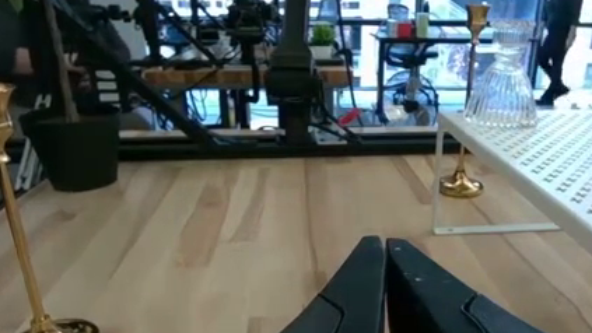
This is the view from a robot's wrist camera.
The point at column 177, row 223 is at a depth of 54.1 centimetres.
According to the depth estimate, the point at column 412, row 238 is 48.3 centimetres from the camera.
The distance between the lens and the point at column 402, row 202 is 57.2 centimetres.
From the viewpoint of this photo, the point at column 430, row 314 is 6.6 centimetres away.
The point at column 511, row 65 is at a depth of 38.9 centimetres.
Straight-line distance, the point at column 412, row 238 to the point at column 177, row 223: 27.0 centimetres.
